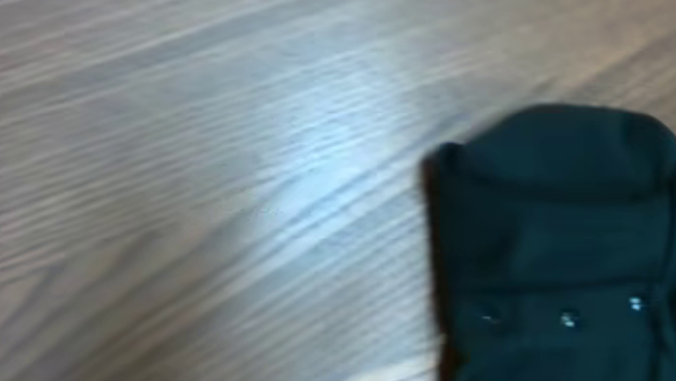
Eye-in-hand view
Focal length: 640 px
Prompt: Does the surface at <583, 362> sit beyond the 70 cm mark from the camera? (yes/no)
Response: no

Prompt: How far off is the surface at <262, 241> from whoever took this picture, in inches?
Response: approximately 14.4 in

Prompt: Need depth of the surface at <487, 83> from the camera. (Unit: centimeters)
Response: approximately 38.6 cm

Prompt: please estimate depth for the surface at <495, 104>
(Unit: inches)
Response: approximately 15.2 in

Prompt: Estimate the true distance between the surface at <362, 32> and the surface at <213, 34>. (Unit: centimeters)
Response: approximately 8.3 cm

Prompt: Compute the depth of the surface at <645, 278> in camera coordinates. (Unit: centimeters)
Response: approximately 34.9 cm

